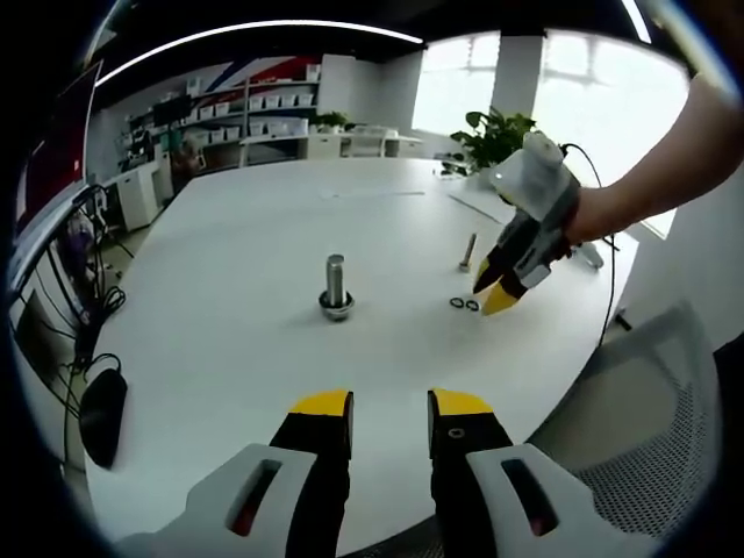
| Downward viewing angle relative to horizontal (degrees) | 37 |
